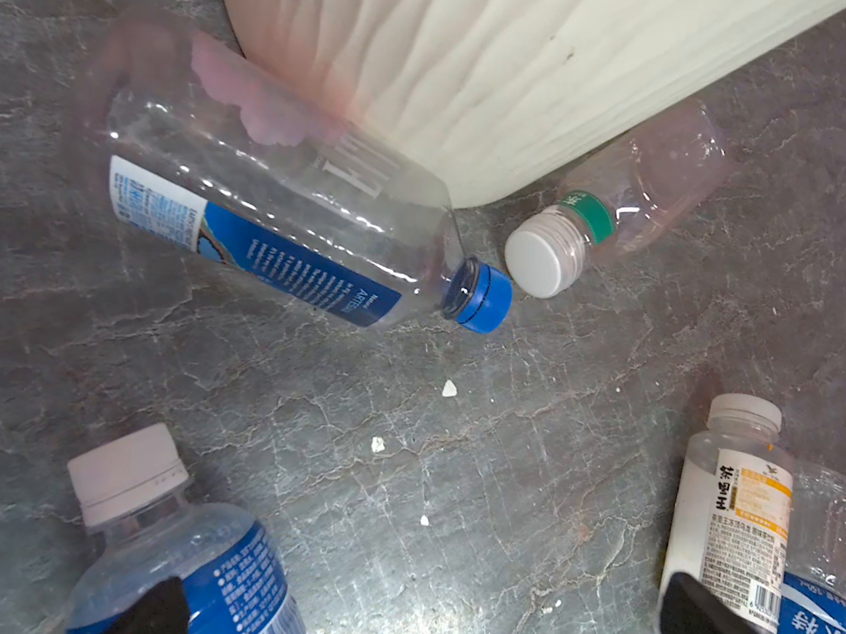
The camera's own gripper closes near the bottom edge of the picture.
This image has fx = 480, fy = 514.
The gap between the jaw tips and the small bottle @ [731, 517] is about 261 mm.
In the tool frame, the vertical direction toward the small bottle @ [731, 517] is down.
